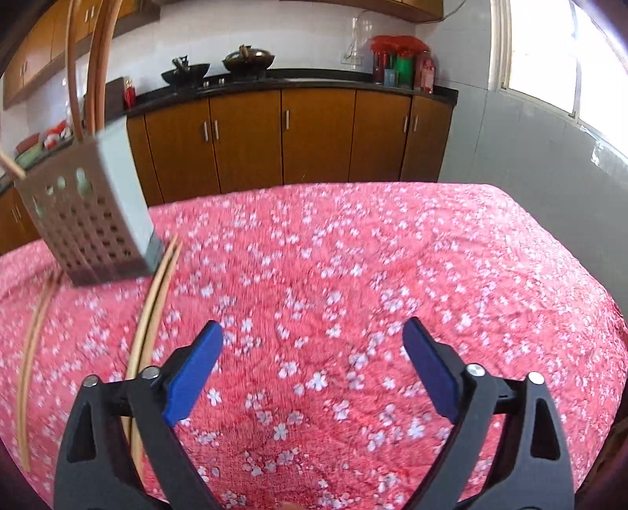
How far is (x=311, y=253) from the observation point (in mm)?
229

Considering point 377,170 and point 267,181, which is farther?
point 377,170

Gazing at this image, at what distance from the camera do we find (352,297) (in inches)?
7.49

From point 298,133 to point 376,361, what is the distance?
1.304 metres

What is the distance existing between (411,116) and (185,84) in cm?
139.2

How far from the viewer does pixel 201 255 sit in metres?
0.220

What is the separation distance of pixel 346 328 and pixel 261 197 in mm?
210

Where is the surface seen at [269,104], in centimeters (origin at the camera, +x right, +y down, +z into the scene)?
(-22.5, -78.1, 106.8)

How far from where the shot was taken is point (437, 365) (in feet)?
0.246

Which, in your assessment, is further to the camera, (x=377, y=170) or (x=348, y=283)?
(x=377, y=170)

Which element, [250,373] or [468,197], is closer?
[250,373]

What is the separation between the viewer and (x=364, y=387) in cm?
13.1

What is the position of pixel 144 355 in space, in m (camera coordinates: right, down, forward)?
(-0.122, 0.072, 0.132)

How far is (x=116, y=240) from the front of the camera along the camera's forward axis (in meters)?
0.163

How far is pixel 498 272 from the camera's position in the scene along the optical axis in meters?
0.215

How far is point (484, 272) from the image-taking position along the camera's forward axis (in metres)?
0.214

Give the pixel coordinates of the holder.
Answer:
[90,219]

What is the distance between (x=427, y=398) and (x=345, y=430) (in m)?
0.056
